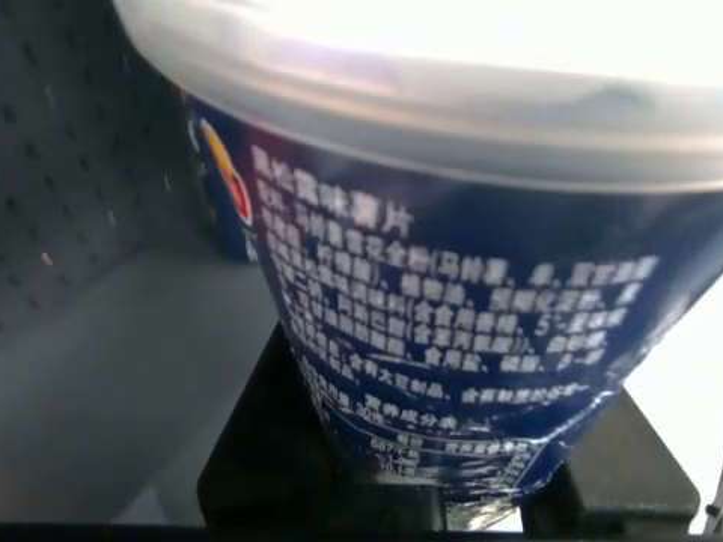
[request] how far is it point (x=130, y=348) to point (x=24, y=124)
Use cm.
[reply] approximately 16.7 cm
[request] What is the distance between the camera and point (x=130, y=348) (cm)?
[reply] approximately 37.1 cm
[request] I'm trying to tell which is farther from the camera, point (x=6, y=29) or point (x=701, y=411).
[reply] point (x=701, y=411)
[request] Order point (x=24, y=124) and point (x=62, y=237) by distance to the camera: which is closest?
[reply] point (x=24, y=124)
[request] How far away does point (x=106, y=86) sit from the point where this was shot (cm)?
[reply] approximately 31.2 cm
